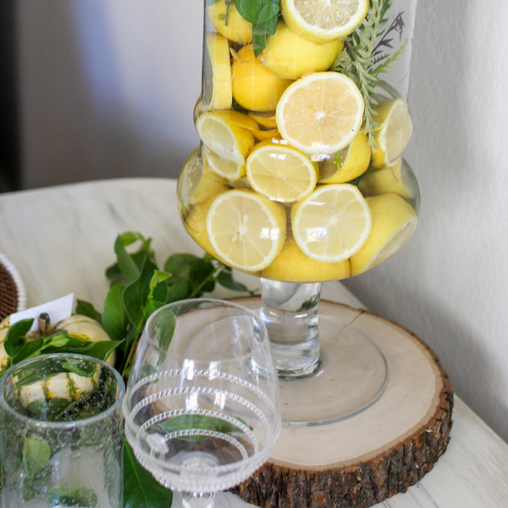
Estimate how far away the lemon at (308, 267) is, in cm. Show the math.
Endpoints: (266, 267), (350, 275)
Physical size ≈ 6.1 cm
Apparent size = √((350 − 266)² + (275 − 267)²) = 84 px
Focal length ≈ 880 px
Depth = focal length × physical size / apparent size = 880 × 6.1 / 84 = 63.9 cm
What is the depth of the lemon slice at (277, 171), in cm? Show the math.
Endpoints: (245, 173), (317, 173)
Physical size ≈ 5.0 cm
Apparent size = 317 − 245 = 72 px
Depth = focal length × physical size / apparent size = 880 × 5.0 / 72 = 61.1 cm
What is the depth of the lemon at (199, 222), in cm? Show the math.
Endpoints: (217, 193), (218, 260)
Physical size ≈ 5.1 cm
Apparent size = √((218 − 217)² + (260 − 193)²) = 67 px
Depth = focal length × physical size / apparent size = 880 × 5.1 / 67 = 67.0 cm
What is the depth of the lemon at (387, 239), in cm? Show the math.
Endpoints: (385, 193), (366, 271)
Physical size ≈ 5.9 cm
Apparent size = √((385 − 366)² + (271 − 193)²) = 80 px
Depth = focal length × physical size / apparent size = 880 × 5.9 / 80 = 64.9 cm
